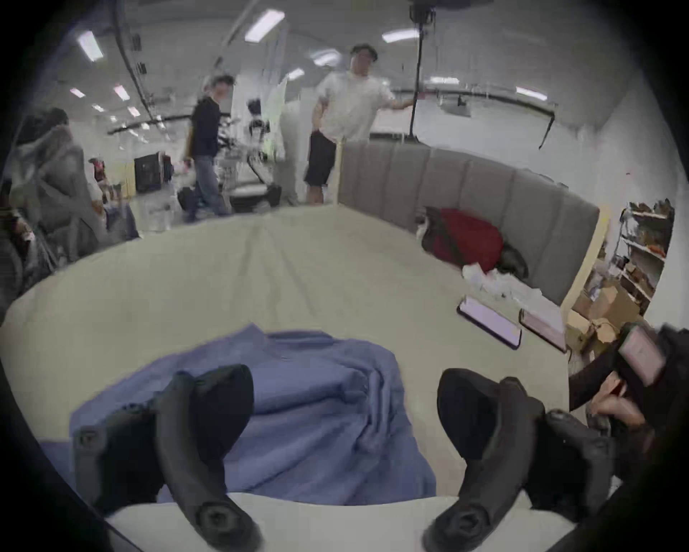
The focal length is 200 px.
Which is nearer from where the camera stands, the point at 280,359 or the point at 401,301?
the point at 280,359

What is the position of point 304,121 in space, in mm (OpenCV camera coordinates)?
(-559, -2133, 2244)

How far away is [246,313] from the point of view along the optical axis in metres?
0.304

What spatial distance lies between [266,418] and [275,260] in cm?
36.3

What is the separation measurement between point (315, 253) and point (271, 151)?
2978 mm

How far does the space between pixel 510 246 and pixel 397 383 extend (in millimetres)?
556

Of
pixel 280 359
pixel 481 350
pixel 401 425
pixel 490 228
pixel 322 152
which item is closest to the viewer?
pixel 401 425

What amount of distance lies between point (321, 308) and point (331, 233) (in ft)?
1.215

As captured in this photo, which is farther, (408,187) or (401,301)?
(408,187)

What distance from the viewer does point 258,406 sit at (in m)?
0.171

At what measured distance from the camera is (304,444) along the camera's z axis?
0.498 ft

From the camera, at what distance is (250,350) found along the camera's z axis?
0.230 m

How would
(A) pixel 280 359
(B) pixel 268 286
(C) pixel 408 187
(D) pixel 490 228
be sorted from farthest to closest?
1. (C) pixel 408 187
2. (D) pixel 490 228
3. (B) pixel 268 286
4. (A) pixel 280 359

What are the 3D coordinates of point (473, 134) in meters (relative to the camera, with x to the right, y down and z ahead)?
(3.503, -3.860, 3.948)

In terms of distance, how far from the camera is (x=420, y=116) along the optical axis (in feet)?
15.840

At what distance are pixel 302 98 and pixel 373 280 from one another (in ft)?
9.716

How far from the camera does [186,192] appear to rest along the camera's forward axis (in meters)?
2.315

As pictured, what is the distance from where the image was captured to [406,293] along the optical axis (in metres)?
0.413

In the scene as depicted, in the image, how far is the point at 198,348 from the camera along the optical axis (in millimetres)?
213

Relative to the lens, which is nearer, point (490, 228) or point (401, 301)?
point (401, 301)

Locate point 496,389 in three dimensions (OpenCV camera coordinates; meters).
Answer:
(0.059, 0.044, 0.057)

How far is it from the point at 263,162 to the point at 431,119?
214.80 inches

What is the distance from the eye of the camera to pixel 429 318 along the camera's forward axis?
0.353 metres
